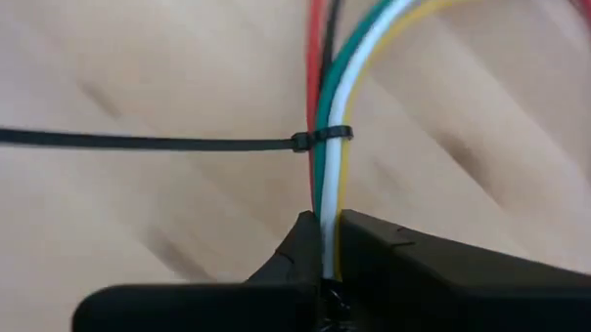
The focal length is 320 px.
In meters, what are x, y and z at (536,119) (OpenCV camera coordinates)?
(0.127, -0.024, 0.164)

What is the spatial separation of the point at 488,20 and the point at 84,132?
202 mm

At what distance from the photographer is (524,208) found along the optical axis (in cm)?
16.7

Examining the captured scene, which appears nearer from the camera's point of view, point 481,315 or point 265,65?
point 481,315

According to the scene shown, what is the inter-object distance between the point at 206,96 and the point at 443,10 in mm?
123

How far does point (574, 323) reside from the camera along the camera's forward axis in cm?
3.6

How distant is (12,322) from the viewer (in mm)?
144

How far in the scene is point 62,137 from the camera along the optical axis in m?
0.141

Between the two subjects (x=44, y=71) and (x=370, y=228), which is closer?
(x=370, y=228)

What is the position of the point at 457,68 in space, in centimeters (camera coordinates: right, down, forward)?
(8.1, -4.9, 15.7)

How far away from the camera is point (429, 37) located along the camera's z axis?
0.155 metres

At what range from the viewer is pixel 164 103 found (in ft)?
0.473

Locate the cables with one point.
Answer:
[327, 106]

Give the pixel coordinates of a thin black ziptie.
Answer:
(323,137)

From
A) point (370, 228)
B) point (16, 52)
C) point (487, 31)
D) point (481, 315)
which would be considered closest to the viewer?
point (481, 315)

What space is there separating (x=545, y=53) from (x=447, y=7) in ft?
0.192

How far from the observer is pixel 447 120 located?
6.25 inches

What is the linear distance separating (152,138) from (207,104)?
0.030 metres

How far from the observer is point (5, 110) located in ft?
0.452
